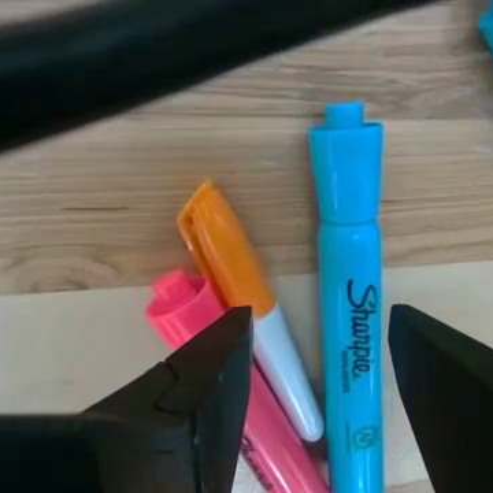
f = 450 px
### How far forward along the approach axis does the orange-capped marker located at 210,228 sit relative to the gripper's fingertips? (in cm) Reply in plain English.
The fingertips would come level with the orange-capped marker located at 210,228 after a forward move of 0.9 cm.

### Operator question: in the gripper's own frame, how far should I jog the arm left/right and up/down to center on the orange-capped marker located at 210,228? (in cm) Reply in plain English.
To line the gripper up with the orange-capped marker located at 210,228 in its own frame, it should move 2.9 cm left and 2.3 cm up.

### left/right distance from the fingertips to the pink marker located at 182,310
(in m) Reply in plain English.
To line the gripper up with the pink marker located at 182,310, it needs to move 0.035 m left.

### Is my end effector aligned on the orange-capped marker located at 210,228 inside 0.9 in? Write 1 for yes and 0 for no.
0

